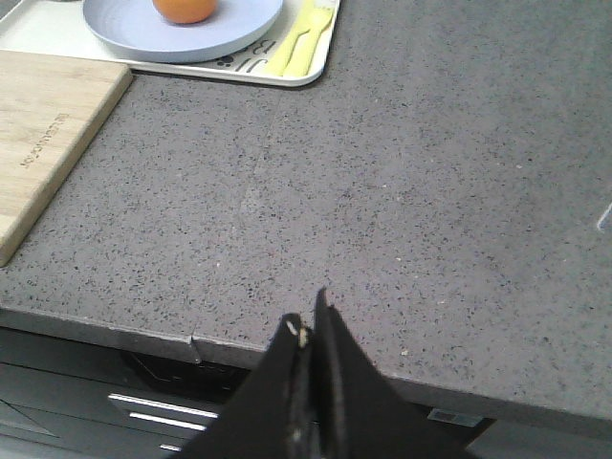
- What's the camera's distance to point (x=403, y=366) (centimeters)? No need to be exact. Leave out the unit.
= 30
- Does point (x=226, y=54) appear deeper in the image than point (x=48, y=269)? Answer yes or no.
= Yes
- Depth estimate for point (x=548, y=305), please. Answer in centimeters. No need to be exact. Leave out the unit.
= 33
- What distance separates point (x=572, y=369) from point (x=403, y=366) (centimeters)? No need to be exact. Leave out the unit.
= 11
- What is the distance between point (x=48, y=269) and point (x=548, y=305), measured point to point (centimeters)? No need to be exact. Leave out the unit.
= 36
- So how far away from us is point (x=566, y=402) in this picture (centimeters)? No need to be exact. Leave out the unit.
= 29
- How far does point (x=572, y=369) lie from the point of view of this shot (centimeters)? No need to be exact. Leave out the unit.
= 30
